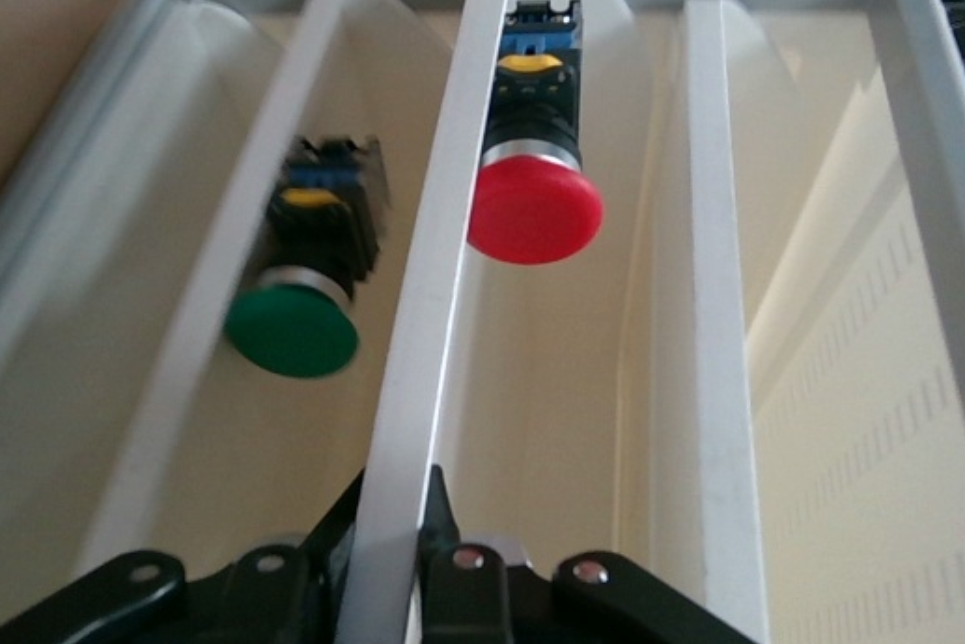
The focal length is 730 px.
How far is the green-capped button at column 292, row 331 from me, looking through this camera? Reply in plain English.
From the lens, the green-capped button at column 292, row 331 is about 20.9 cm away.
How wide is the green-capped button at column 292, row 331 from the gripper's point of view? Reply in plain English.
Width-wise, the green-capped button at column 292, row 331 comes in at 3.8 cm.
